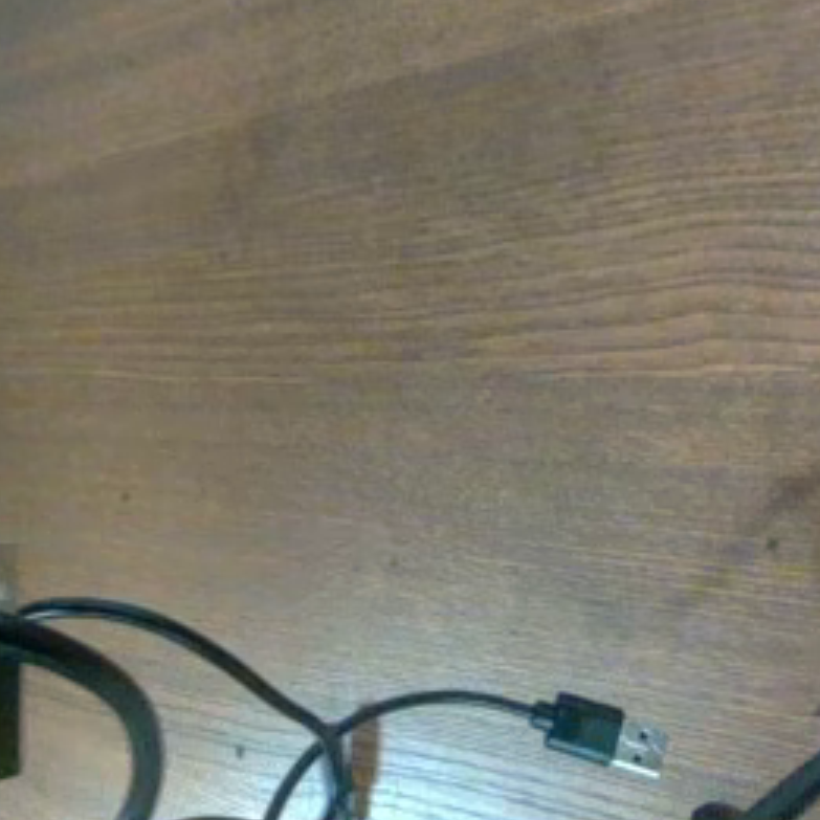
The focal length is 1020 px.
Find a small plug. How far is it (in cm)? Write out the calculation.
Pixel: (585, 727)
Endpoints: (532, 713), (665, 753)
Span in pixels = sqrt((665 - 532)^2 + (753 - 713)^2) = 139 px
True span ≈ 4.3 cm
Depth = focal length * true span / span in pixels = 1020 * 4.3 / 139 = 31.6 cm
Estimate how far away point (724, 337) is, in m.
0.284
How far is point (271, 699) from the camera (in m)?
0.416
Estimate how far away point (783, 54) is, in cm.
27.0
